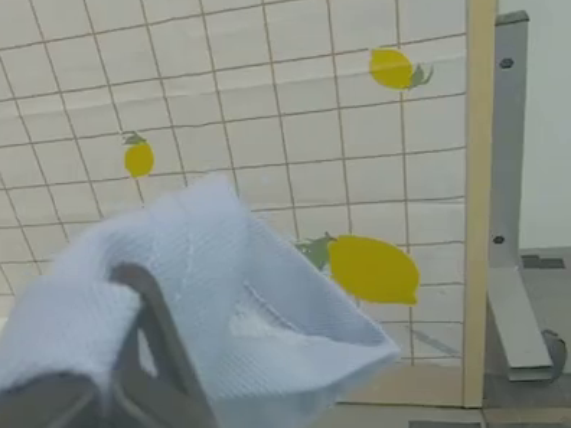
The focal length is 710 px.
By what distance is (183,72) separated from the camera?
0.624 m

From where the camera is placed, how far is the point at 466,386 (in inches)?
32.00

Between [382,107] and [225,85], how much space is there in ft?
0.426

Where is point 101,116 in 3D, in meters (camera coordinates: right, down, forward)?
(-0.168, -0.093, 0.652)

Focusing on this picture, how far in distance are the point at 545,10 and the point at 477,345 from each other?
0.328m

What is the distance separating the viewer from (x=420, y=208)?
693 millimetres

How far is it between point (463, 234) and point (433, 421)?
0.761 ft

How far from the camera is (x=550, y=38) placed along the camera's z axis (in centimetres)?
77.9

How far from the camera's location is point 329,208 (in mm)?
699

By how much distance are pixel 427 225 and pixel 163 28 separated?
297mm

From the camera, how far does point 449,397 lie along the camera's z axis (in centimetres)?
82.7

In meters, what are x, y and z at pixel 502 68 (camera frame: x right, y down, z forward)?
(0.204, -0.142, 0.777)

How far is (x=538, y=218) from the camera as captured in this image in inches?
35.65

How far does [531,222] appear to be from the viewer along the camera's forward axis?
35.74 inches

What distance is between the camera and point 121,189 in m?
0.699

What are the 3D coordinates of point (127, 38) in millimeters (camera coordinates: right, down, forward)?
(-133, -153, 606)
